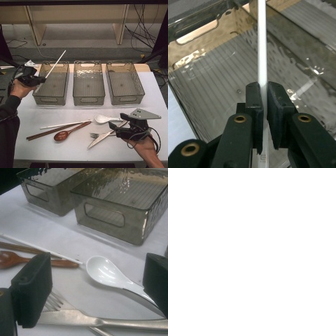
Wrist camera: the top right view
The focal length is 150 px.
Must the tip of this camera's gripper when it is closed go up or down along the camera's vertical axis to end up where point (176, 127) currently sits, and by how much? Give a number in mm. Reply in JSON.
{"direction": "down", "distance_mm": 60}

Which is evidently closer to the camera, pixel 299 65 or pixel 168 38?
pixel 299 65

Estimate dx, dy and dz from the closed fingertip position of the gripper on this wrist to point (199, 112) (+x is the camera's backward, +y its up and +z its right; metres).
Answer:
(-0.127, -0.039, -0.091)

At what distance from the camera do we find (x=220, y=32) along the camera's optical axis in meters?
0.302

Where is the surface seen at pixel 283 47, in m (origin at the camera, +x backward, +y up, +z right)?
(-0.210, 0.050, 0.044)

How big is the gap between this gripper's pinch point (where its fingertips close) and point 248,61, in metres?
0.179

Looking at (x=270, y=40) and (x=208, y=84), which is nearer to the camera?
(x=270, y=40)

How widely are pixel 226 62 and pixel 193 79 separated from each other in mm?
67

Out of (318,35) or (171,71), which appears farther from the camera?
(318,35)

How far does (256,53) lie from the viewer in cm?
29.3

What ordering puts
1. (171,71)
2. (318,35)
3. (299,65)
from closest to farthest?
(299,65) < (171,71) < (318,35)

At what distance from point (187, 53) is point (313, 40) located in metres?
0.227

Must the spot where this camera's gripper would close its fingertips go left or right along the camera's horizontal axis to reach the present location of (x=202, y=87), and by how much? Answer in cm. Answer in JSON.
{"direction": "left", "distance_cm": 9.4}

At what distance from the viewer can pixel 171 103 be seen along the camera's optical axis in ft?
0.838

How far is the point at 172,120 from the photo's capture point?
24.0 centimetres

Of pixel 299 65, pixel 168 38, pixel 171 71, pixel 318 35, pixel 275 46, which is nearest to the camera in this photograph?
pixel 299 65

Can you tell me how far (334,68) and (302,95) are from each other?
5.9cm

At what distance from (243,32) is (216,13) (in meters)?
0.059

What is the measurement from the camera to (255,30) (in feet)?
0.821

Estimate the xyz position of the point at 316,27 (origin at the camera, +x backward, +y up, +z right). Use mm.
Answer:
(-321, 119, 136)

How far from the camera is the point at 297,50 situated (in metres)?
0.255

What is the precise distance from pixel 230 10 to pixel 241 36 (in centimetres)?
5.4

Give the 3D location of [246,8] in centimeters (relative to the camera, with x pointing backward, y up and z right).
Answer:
(-30.4, 15.1, -1.1)

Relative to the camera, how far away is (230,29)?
0.307 metres

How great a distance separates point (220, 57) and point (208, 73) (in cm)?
4.0

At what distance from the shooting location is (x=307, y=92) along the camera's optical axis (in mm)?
220

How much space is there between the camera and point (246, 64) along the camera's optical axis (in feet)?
0.922
